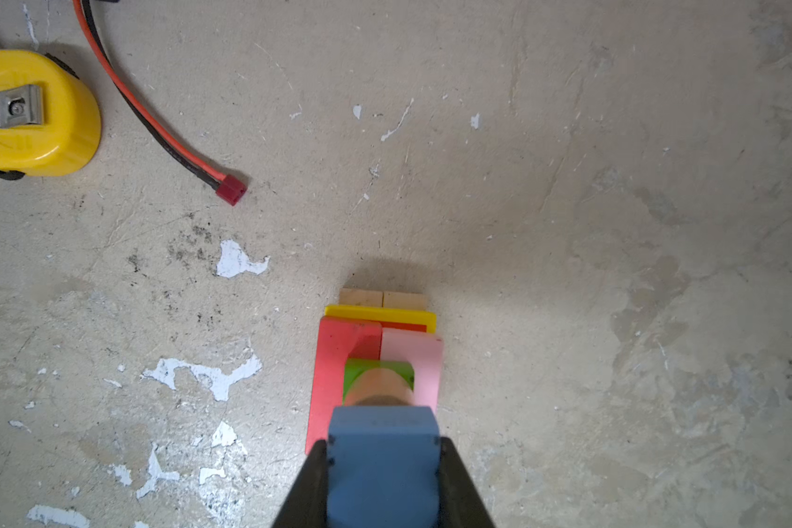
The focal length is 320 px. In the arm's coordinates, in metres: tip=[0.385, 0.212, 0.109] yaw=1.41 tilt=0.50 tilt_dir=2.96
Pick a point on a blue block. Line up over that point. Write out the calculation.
Blue block: at (382, 440)
Where the gripper would land: (373, 460)
Offset right in the image ≈ 0.002 m
Offset up in the image ≈ 0.011 m
Image right, in the arm's axes = (cos(yaw), sin(yaw)) = (cos(1.41), sin(1.41)) = (0.160, 0.987)
Image up, in the arm's axes = (-sin(yaw), cos(yaw)) = (-0.987, 0.160)
Move = offset right * image right + offset up * image up = 0.002 * (0.160, 0.987) + 0.011 * (-0.987, 0.160) = (-0.011, 0.004) m
Target = tip + move = (0.385, 0.212) + (-0.011, 0.004) = (0.374, 0.216) m
Distance to move = sqrt((-0.011)^2 + 0.004^2) = 0.012 m
Lined up before the move (within 0.02 m)? 0.012 < 0.02, so yes
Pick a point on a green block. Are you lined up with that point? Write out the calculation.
Green block: at (357, 366)
Where the gripper would land: (373, 460)
Offset right in the image ≈ -0.007 m
Offset up in the image ≈ 0.017 m
Image right, in the arm's axes = (cos(yaw), sin(yaw)) = (cos(1.41), sin(1.41)) = (0.160, 0.987)
Image up, in the arm's axes = (-sin(yaw), cos(yaw)) = (-0.987, 0.160)
Move = offset right * image right + offset up * image up = -0.007 * (0.160, 0.987) + 0.017 * (-0.987, 0.160) = (-0.018, -0.004) m
Target = tip + move = (0.385, 0.212) + (-0.018, -0.004) = (0.367, 0.208) m
Distance to move = sqrt((-0.018)^2 + (-0.004)^2) = 0.018 m
Lined up (within 0.02 m)? 0.018 < 0.02, so yes
